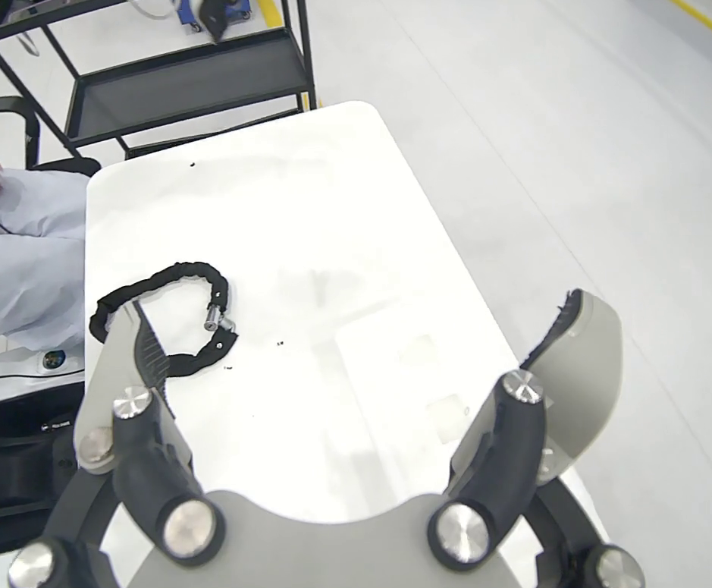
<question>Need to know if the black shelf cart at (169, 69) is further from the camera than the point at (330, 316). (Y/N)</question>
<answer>Y</answer>
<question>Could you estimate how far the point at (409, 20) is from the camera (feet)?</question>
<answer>6.5 feet</answer>
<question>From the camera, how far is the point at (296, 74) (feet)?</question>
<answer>3.7 feet</answer>
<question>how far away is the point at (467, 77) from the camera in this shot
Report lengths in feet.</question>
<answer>5.7 feet</answer>
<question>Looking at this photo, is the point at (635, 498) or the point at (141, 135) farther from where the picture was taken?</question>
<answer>The point at (141, 135)</answer>
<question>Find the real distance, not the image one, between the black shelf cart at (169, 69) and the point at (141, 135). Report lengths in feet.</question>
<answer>1.8 feet</answer>
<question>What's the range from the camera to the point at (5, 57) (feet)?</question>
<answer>6.2 feet</answer>
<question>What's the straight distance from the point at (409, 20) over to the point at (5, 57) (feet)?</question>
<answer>8.0 feet</answer>
